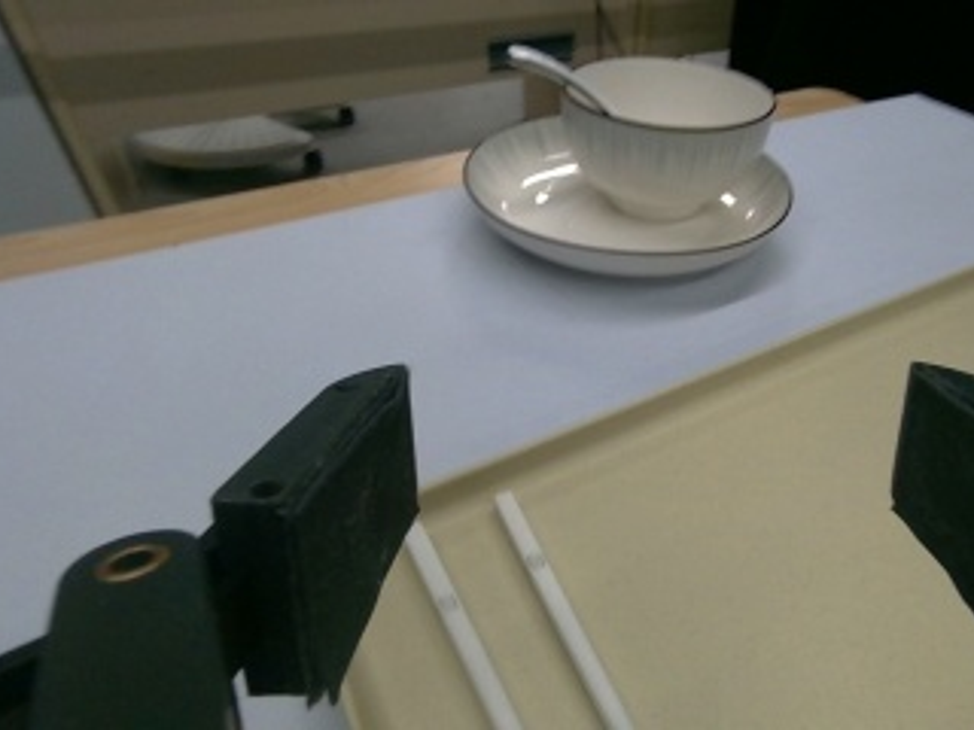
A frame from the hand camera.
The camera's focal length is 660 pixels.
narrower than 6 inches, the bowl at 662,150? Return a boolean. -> true
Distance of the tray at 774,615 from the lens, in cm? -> The depth is 19.5 centimetres.
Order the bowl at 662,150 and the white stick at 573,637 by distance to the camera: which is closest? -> The white stick, it seems.
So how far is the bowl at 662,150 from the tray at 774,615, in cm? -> Estimated: 21.2 centimetres.
